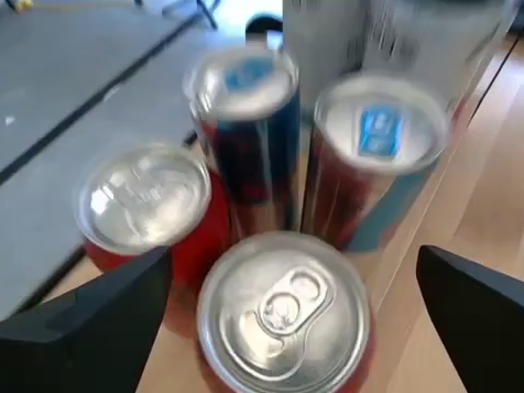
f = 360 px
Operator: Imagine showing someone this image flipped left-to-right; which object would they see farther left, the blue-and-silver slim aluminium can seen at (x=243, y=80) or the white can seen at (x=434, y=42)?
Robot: The white can
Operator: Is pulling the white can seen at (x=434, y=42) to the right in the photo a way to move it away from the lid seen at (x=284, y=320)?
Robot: Yes
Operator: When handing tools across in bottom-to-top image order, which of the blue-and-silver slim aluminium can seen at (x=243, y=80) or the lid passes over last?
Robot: The blue-and-silver slim aluminium can
